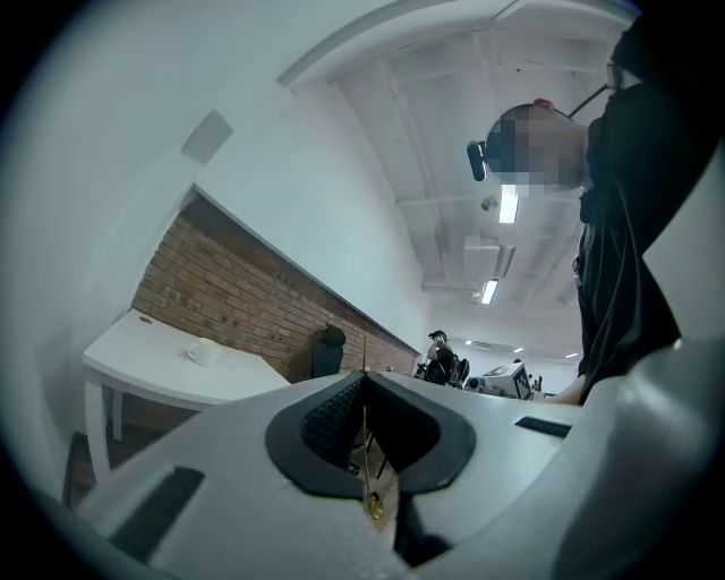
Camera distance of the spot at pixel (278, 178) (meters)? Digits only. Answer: 0.895
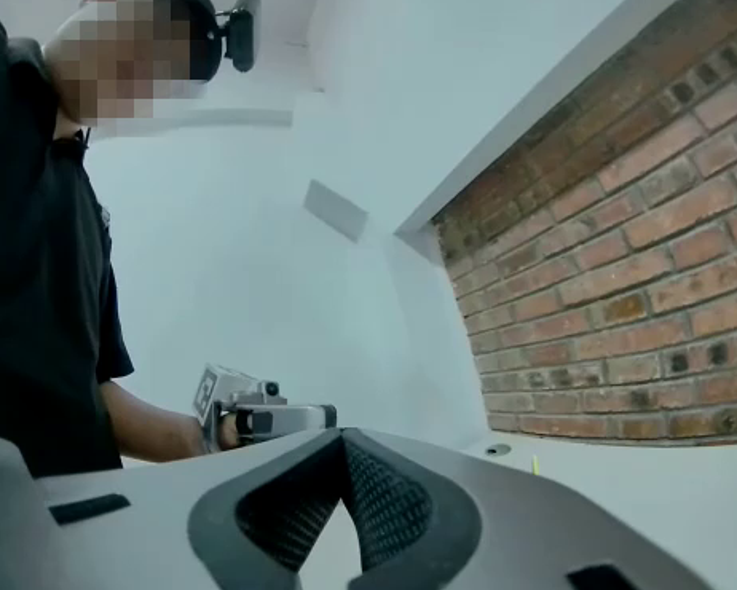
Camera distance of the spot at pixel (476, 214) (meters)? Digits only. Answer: 0.642
